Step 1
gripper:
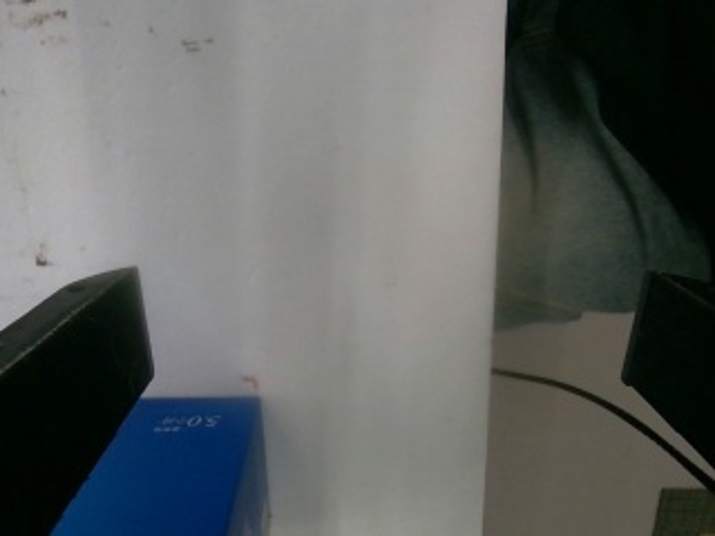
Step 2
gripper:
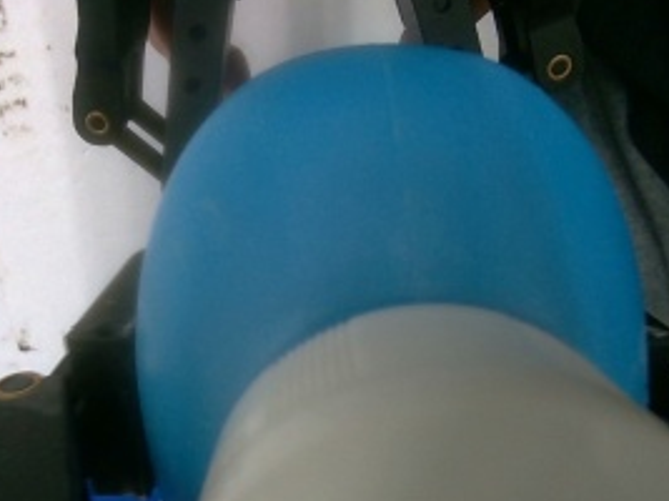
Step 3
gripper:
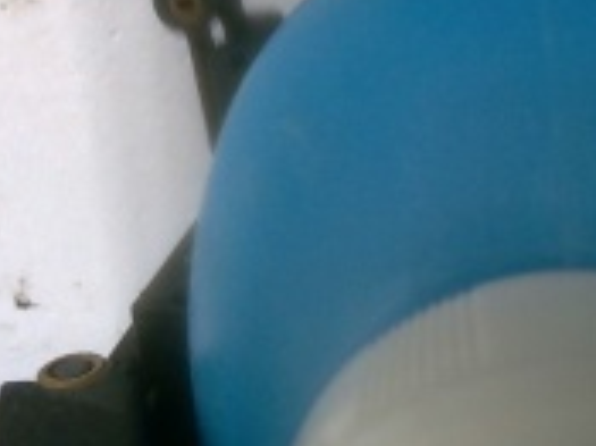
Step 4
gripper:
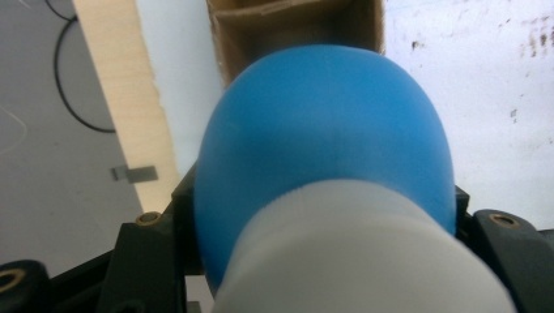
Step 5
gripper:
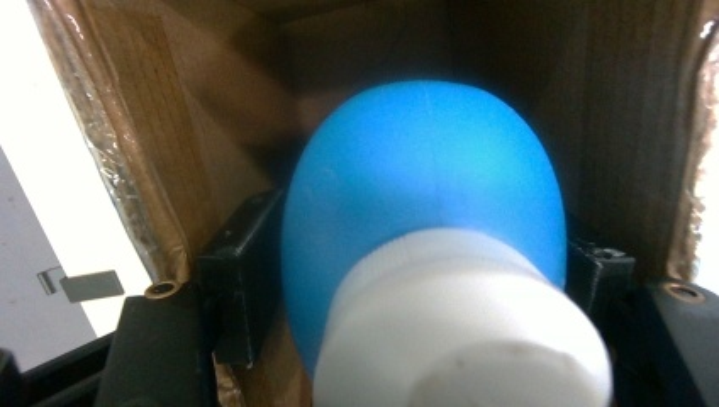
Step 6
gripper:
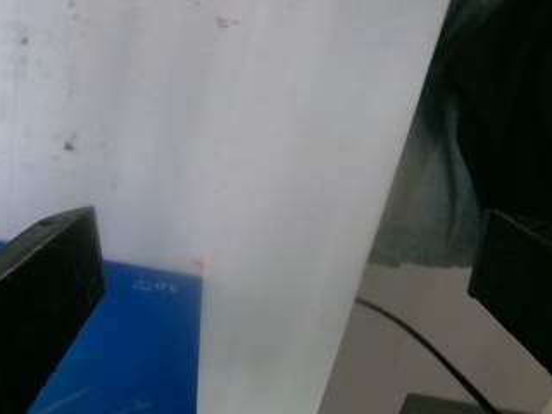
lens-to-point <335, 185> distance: 0.313m
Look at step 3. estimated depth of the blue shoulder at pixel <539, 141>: 0.075m
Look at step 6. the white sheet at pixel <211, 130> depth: 0.284m
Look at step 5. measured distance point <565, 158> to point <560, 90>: 0.019m
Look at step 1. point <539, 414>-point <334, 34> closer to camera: Point <334, 34>
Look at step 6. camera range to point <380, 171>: 0.316m
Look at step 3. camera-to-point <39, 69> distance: 0.282m
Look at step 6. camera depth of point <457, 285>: 1.176m
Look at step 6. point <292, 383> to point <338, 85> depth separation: 0.070m
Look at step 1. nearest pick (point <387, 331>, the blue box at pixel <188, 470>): The blue box at pixel <188, 470>
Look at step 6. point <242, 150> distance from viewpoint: 0.292m
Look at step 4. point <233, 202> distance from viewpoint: 0.083m
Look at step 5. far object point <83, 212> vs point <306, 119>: Point <83, 212>
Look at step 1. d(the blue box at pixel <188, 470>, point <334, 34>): 0.225m
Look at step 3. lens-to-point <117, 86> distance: 0.279m
